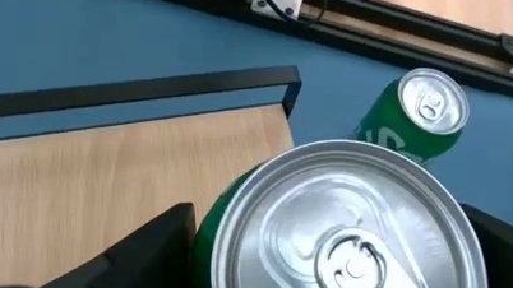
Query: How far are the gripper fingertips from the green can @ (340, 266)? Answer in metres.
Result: 0.026 metres
